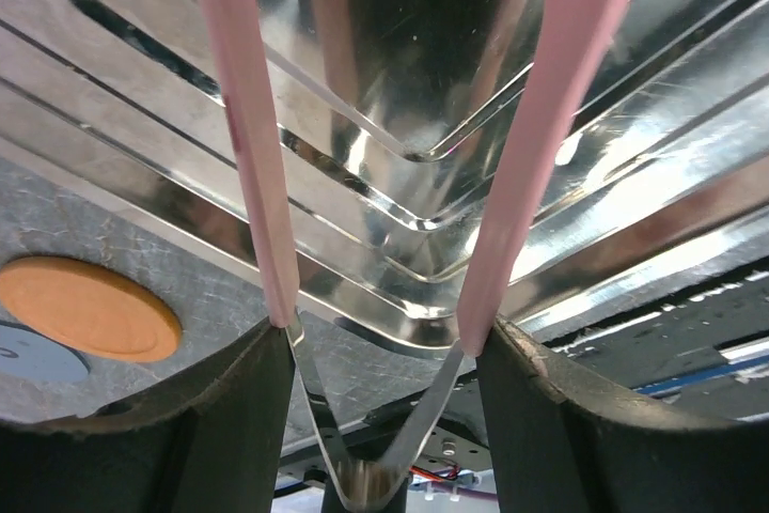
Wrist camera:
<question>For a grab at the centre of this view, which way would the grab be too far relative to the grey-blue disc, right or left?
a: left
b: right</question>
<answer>b</answer>
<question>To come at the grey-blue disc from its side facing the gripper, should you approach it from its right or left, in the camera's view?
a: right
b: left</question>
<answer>a</answer>
